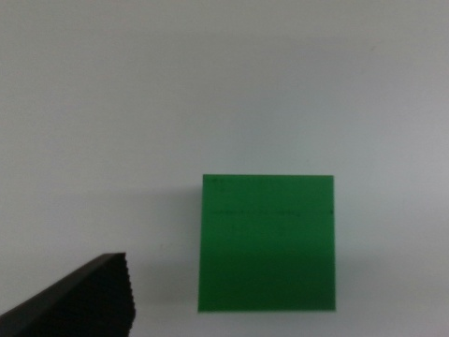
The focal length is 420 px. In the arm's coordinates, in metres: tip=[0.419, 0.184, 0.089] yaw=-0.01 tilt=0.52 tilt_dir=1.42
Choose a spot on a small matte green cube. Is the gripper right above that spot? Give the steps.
Small matte green cube: pixel (267, 256)
Where the gripper would land: (301, 277)
Error right in the picture ≈ -0.012 m
Error up in the picture ≈ 0.007 m
Picture right, in the arm's axes = (cos(yaw), sin(yaw)) = (cos(-0.01), sin(-0.01)) = (1.000, -0.010)
Picture up, in the arm's axes = (-sin(yaw), cos(yaw)) = (0.010, 1.000)
Move = error right × picture right + error up × picture up = -0.012 × (1.000, -0.010) + 0.007 × (0.010, 1.000) = (-0.012, 0.007) m
Target = tip + move = (0.419, 0.184) + (-0.012, 0.007) = (0.407, 0.191) m
Distance to move = √((-0.012)² + 0.007²) = 0.014 m
Lined up (within 0.02 m)? 0.014 < 0.02, so yes
